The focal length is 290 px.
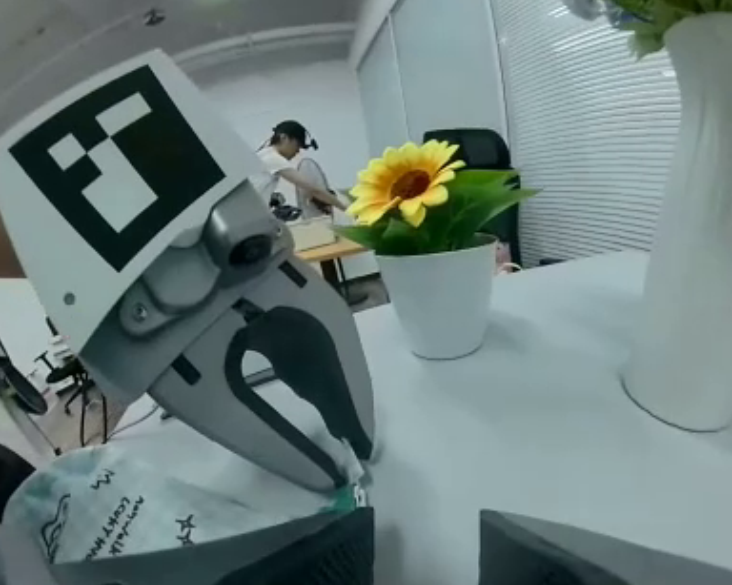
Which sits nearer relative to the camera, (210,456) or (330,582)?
(330,582)

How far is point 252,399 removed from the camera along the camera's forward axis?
0.12 metres

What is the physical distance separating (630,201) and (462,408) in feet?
3.08

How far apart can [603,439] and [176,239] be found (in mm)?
227

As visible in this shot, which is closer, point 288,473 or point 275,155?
point 288,473

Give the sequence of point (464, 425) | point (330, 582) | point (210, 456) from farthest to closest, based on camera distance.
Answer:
point (210, 456) > point (464, 425) > point (330, 582)

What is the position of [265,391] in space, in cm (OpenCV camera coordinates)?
(-9.6, 8.8, 26.0)

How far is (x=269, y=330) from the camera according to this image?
15.2 centimetres

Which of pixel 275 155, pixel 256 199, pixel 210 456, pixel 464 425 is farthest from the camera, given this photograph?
pixel 275 155

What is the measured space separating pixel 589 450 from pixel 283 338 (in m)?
0.18

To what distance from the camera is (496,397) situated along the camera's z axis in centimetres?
17.9

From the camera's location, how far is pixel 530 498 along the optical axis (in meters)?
0.10

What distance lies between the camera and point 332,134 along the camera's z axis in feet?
9.33

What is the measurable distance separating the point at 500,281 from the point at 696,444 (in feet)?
1.21

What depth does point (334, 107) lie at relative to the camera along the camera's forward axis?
9.221 ft

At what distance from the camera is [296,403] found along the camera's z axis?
230mm

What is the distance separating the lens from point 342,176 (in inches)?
114.47

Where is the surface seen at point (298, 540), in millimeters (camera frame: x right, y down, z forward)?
(-23, 68, 64)

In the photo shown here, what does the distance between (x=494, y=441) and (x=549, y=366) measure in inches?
3.83

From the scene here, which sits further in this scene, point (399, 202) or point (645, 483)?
point (399, 202)

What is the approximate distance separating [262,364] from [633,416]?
0.33 m

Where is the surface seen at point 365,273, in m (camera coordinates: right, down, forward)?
(-0.012, -0.184, 2.857)

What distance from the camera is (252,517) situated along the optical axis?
0.12 metres
